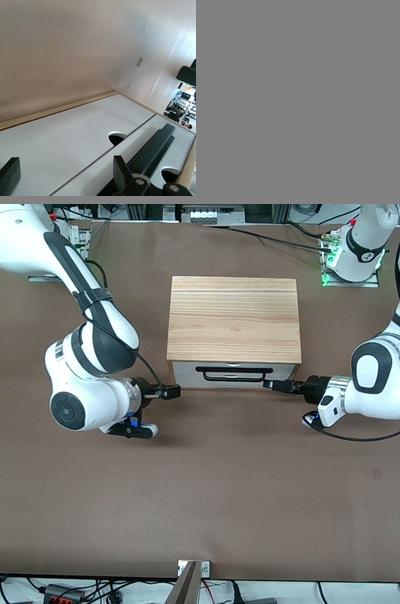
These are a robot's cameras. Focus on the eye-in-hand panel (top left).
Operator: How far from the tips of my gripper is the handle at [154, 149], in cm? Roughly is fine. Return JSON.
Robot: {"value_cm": 13}
